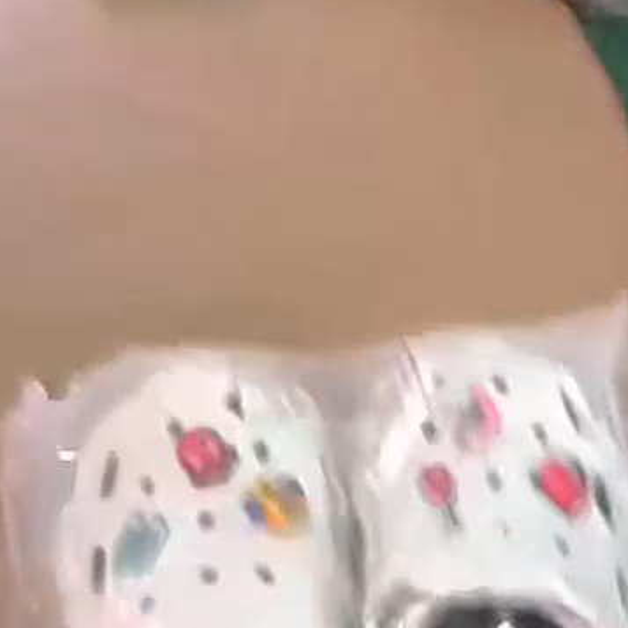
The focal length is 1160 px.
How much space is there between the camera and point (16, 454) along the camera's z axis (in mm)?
506

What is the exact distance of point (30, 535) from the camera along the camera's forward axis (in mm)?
496

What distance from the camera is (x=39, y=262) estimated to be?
0.80 meters

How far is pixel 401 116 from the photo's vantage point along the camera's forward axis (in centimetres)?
85.0

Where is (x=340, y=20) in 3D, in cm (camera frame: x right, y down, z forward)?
(2.1, -23.2, 90.4)

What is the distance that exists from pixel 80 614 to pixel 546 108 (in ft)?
1.71

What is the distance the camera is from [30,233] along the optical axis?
80.7 centimetres

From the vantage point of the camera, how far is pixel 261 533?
1.489ft

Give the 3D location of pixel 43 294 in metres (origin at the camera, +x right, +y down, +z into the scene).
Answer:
(-0.181, -0.013, 0.781)

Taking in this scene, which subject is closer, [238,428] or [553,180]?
[238,428]

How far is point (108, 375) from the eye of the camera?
0.52 m

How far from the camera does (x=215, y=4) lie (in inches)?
36.69

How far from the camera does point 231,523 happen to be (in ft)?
1.50

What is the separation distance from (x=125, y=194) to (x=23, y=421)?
1.152ft

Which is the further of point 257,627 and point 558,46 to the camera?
point 558,46

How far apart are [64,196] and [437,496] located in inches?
17.88

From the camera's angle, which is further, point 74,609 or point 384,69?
point 384,69

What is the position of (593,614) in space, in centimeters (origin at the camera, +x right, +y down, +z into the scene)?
(10.4, 11.2, 43.5)

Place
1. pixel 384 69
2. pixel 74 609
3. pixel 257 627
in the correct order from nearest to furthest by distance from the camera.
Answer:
pixel 257 627, pixel 74 609, pixel 384 69

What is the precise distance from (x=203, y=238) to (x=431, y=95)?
0.20 metres

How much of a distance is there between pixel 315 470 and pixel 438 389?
65 mm

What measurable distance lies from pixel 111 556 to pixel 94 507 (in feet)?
0.10

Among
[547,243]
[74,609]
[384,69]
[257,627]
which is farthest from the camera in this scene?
[384,69]
